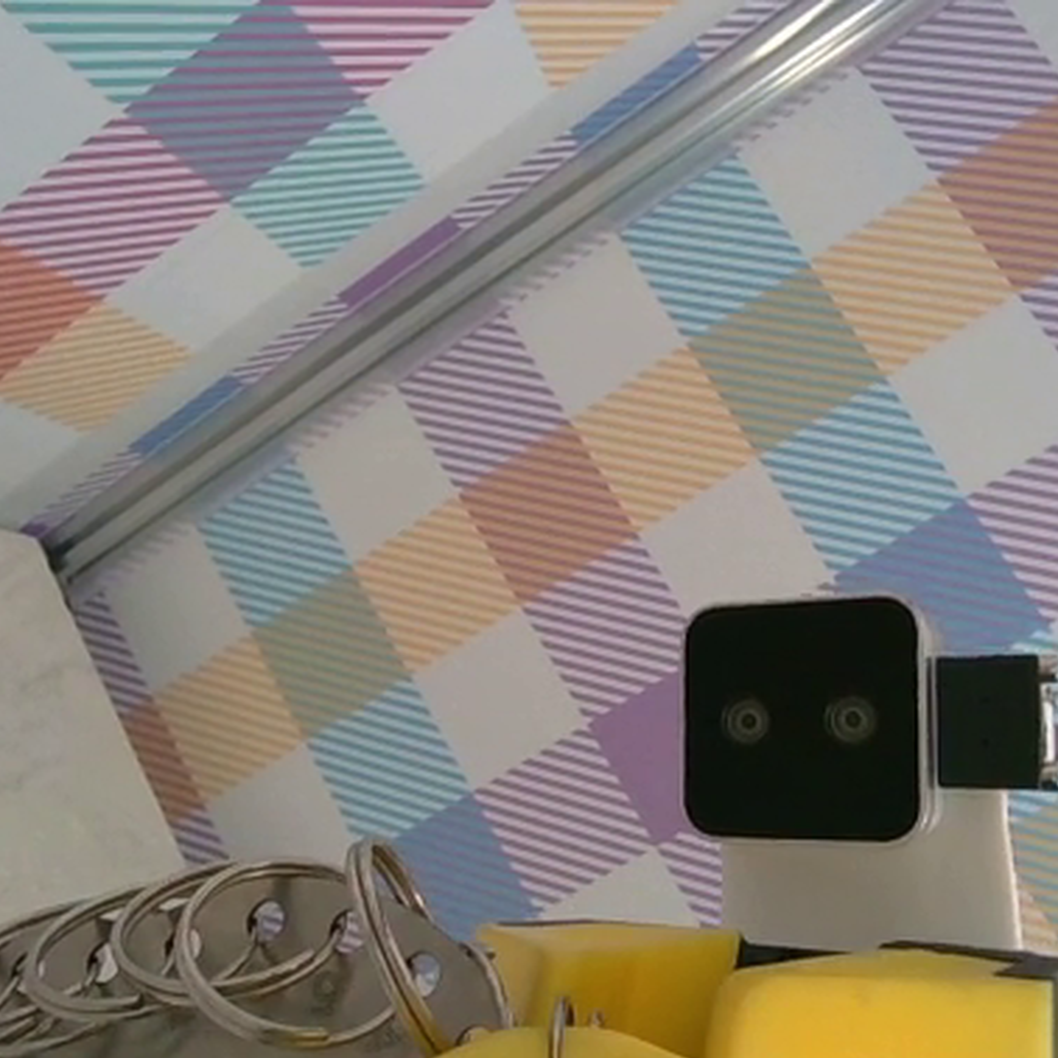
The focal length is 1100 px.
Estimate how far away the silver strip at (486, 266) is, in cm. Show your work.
True size ~ 4.3 cm
Edges: (464, 234), (504, 291)
Apparent size = sqrt((504 - 464)**2 + (291 - 234)**2) = 70 px
Distance from the camera = focal length * true size / apparent size = 1100 * 4.3 / 70 = 67.6 cm
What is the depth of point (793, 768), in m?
0.186
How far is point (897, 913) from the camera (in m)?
0.176
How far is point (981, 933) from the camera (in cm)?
17.1
